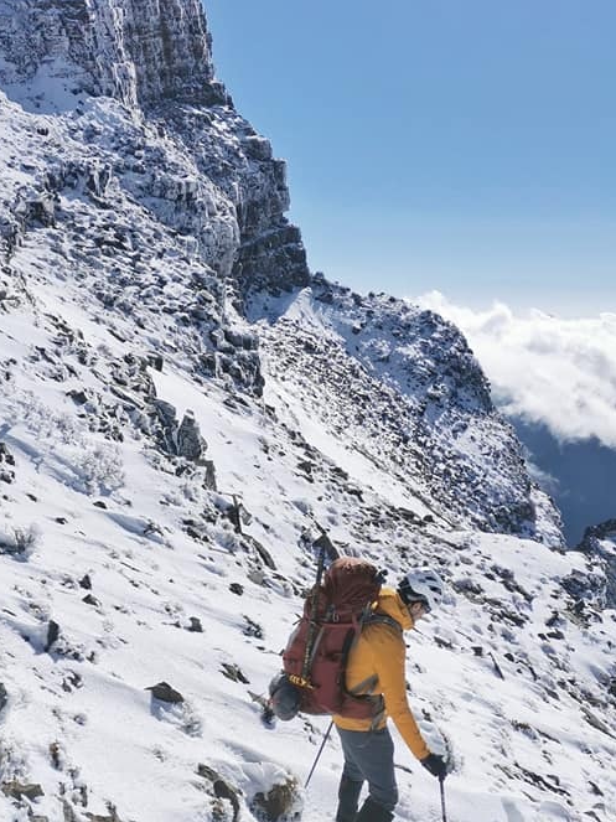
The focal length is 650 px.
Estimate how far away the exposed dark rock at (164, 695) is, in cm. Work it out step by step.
Endpoints: (154, 684), (181, 705)
True span ≈ 30.3 cm
Span in the image = √((181 − 154)² + (705 − 684)²) = 34 px
Depth = focal length × true span ÷ span in the image = 650 × 30.3 ÷ 34 = 579.3 cm
